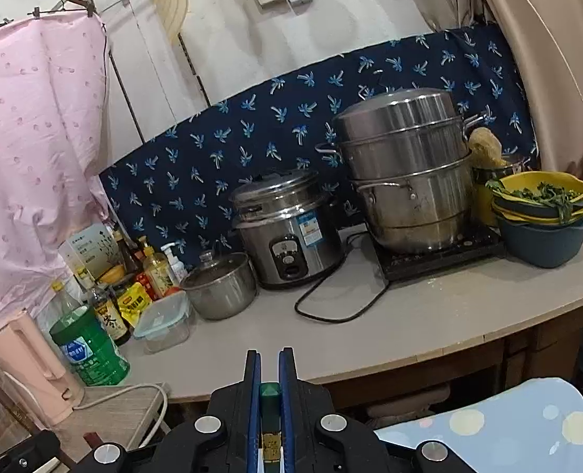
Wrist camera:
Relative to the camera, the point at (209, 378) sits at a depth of 549 mm.
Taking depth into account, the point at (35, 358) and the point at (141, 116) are 905 mm apart.
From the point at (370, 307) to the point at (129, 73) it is 1139 mm.
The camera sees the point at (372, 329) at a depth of 543 mm.
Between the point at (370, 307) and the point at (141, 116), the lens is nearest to the point at (370, 307).
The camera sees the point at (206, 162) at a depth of 992 mm.
